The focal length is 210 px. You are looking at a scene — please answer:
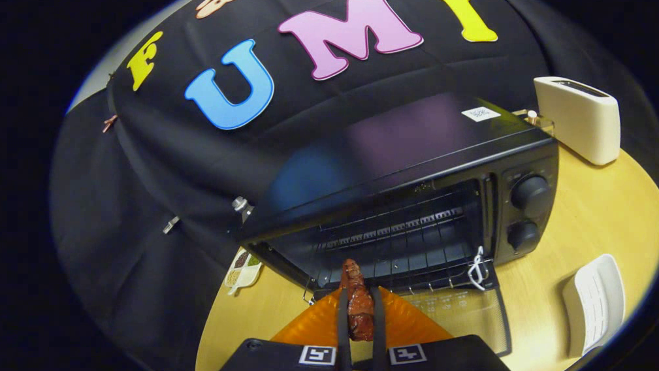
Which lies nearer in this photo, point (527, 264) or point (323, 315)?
point (323, 315)

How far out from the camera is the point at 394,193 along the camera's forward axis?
0.474 feet

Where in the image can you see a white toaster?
(577,117)

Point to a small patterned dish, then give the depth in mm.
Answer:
(243, 270), 464 mm

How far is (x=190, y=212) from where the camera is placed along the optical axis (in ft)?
2.593

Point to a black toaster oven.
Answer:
(403, 175)

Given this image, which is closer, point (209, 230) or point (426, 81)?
point (426, 81)

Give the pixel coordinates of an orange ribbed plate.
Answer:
[413,320]

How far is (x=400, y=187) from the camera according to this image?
0.466ft

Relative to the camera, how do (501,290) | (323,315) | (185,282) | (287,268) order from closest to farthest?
(323,315) → (501,290) → (287,268) → (185,282)

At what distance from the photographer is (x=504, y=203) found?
122 millimetres

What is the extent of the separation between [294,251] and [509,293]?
28.0cm

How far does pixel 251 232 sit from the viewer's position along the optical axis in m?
0.209

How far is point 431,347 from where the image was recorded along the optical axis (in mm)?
49

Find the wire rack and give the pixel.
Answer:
(401, 247)

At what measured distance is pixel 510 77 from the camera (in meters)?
0.416

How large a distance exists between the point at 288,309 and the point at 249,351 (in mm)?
305

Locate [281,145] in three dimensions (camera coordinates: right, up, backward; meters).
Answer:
(-0.171, 0.162, -0.726)

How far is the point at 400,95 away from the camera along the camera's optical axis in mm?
561

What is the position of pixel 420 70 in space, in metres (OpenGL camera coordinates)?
(0.248, 0.396, -0.500)

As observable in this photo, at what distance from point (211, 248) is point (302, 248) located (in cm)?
78.8

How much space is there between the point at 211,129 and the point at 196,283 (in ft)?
2.375
